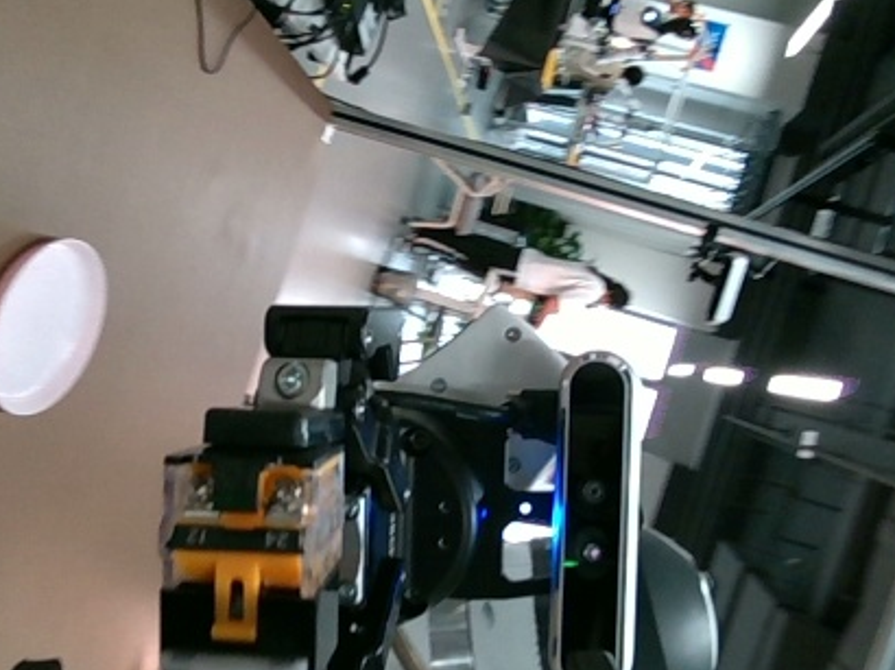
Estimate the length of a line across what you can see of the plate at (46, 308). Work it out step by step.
Actual size ≈ 18.5 cm
Opposite edges: (11, 413), (69, 239)
Size in the image = √((69 − 11)² + (413 − 239)²) = 183 px
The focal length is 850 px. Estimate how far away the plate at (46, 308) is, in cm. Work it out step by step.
Depth = focal length × actual size ÷ size in the image = 850 × 18.5 ÷ 183 = 85.9 cm
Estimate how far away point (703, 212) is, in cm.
135.4
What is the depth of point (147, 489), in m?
1.25
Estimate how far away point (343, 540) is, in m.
0.22
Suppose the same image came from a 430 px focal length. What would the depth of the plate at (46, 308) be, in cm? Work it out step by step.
Depth = focal length × actual size ÷ size in the image = 430 × 18.5 ÷ 183 = 43.5 cm
